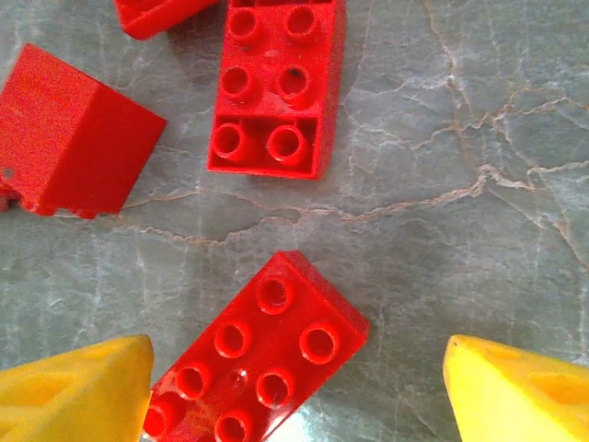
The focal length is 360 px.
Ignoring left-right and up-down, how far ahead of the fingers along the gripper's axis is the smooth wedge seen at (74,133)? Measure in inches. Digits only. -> 1.1
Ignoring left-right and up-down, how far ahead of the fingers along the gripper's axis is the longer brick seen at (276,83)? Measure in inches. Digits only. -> 1.2
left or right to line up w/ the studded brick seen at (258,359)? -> left
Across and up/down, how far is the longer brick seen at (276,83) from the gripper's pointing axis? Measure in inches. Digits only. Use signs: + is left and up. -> (0.2, 2.5)
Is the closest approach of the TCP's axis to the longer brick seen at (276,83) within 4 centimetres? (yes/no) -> No.
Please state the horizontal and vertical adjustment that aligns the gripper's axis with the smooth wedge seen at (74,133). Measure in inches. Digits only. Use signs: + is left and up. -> (2.4, 2.0)
